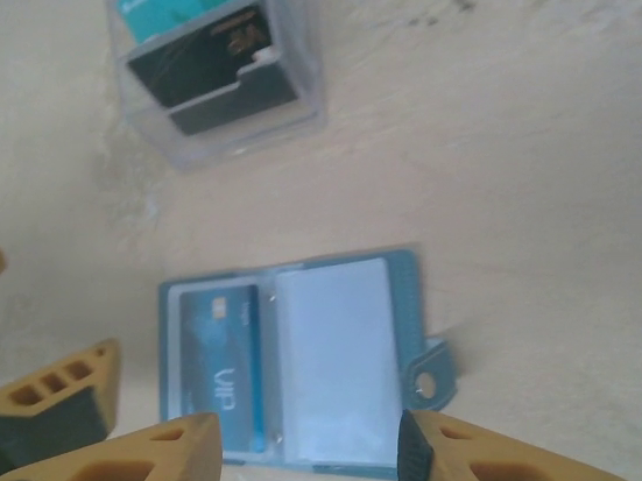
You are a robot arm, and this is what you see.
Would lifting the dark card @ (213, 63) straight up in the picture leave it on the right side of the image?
no

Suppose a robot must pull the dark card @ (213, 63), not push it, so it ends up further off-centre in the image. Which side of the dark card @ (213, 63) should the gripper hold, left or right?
left

